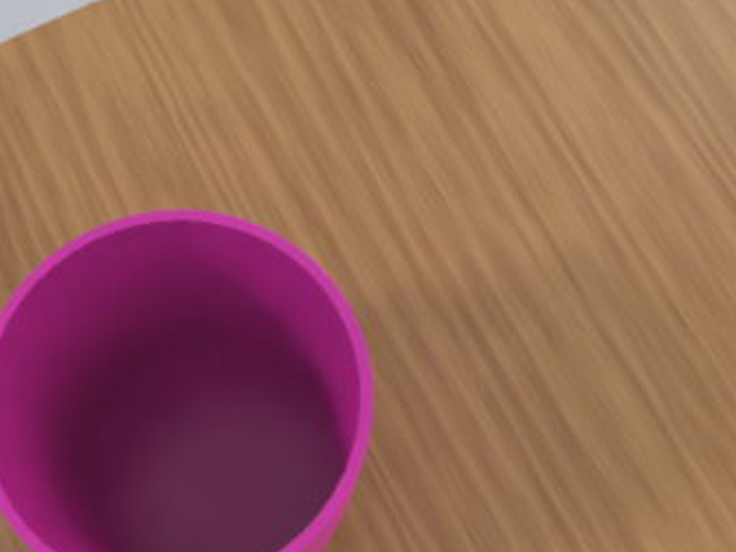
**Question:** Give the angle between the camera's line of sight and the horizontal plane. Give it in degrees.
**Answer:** 70 deg

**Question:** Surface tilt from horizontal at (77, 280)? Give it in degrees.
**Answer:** 89 deg

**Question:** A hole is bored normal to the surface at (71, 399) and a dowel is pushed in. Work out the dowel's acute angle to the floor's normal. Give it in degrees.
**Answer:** 88 deg

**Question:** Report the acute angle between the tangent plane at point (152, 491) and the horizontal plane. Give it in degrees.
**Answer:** 0 deg

